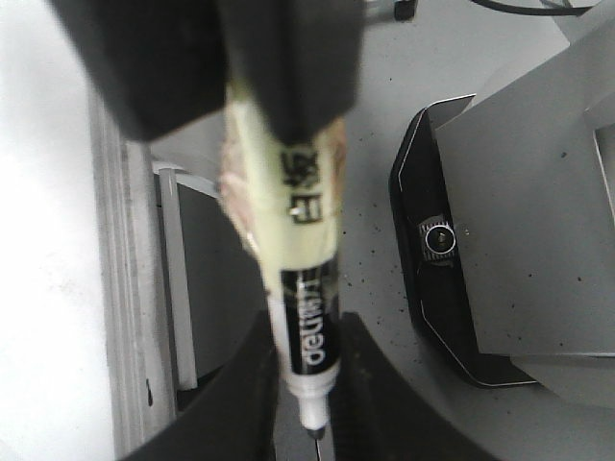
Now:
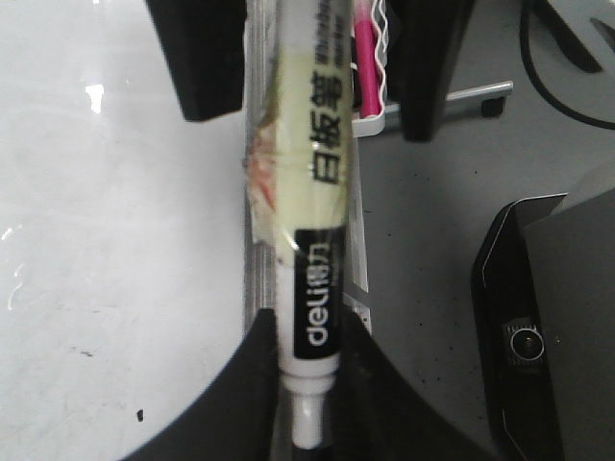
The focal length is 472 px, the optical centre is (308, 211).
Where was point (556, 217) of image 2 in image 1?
[464, 115]
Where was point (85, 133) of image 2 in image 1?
out of view
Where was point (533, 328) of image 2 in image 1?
[446, 224]
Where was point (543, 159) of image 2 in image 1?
[454, 62]
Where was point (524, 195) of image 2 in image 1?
[436, 98]
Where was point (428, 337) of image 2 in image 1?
[352, 244]
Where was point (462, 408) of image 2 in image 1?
[385, 304]
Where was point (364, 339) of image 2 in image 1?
on the gripper
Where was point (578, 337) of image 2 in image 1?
[483, 227]
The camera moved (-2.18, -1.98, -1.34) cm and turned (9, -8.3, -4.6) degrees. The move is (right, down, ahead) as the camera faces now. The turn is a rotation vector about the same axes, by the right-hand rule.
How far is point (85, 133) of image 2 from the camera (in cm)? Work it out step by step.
Same point in image 1: out of view, so can't triangulate
Estimated depth ≈ 18.1 cm
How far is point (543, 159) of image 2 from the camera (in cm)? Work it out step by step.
Same point in image 1: (454, 62)
Lens distortion: small
Without the rotation = (454, 62) rotated by (-9, 8.3, 4.6) degrees = (535, 149)
Disparity in y = 149 − 159 = -10 px
Pixels from centre = 149 − 211 = -62 px
Depth = (focal length × move down − pixels from centre × move ahead) ÷ disparity = (472 × (-1.98) − (-62) × (-1.34)) ÷ (-10) = (-934.56 − 83.08) ÷ (-10) = -1017.64 ÷ (-10) = 101.8 cm
